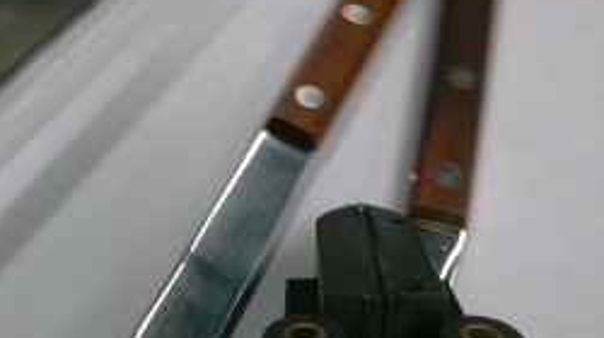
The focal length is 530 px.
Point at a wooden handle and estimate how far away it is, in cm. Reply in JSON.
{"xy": [327, 76], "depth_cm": 12.2}
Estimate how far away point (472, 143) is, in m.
0.12
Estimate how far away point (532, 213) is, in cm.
12.0
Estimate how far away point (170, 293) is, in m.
0.11
